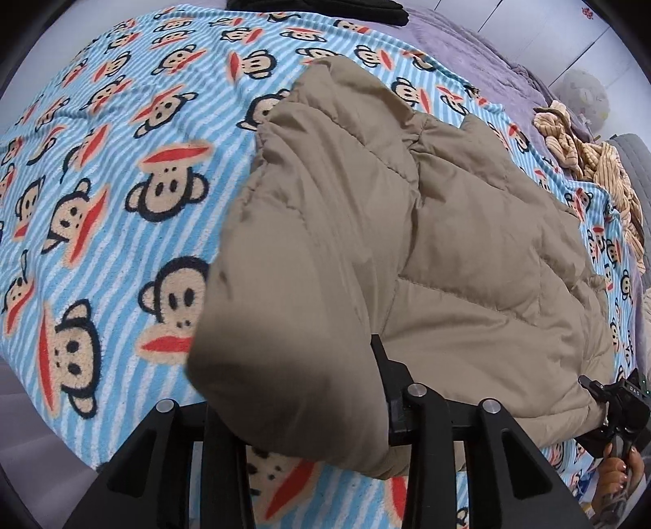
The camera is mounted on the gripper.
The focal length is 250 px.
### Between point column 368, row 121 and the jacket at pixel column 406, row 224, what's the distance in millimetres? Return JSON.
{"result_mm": 77}

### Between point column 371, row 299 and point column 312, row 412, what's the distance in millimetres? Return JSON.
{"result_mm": 75}

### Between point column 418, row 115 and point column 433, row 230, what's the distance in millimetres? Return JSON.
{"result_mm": 117}

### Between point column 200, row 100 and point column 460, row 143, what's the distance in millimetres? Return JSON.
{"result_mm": 257}

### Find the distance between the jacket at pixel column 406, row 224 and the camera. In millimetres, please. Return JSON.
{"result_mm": 139}

